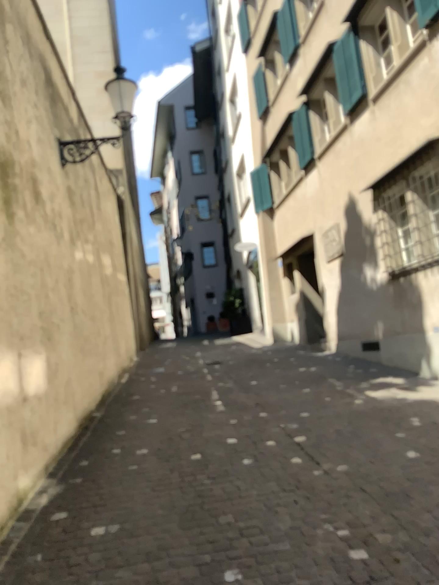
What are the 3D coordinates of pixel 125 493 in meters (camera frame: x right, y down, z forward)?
(-0.72, 1.55, 3.66)

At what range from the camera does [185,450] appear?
452 cm

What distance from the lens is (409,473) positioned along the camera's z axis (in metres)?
3.59

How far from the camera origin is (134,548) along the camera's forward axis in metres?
2.87

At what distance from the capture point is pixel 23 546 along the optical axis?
298cm

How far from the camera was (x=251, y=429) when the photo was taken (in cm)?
498

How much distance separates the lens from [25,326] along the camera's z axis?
414cm

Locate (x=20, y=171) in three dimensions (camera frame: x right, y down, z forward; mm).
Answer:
(-1895, -1134, 4551)

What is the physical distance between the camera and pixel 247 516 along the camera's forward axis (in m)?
3.15

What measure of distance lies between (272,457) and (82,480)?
5.29 feet

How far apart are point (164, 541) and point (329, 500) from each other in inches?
45.1

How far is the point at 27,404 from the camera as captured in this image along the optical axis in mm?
3855

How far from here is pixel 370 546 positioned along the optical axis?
269 centimetres

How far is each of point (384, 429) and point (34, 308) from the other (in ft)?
11.4

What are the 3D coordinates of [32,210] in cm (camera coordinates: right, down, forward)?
(-185, -79, 470)
